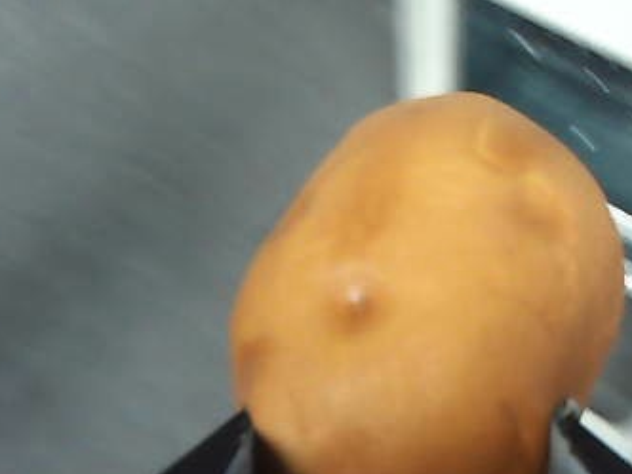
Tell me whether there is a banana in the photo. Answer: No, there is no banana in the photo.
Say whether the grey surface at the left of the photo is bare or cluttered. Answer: bare
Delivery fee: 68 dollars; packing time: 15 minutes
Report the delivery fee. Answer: The delivery fee is 68 dollars.
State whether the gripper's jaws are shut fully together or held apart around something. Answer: held apart around an object
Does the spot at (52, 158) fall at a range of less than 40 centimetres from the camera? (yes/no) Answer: No.
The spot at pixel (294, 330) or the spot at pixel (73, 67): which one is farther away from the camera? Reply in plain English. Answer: The spot at pixel (73, 67) is farther.
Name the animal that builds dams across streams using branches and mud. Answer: the beaver
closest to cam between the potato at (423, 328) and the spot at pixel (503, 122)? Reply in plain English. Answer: The potato at (423, 328) is in front.
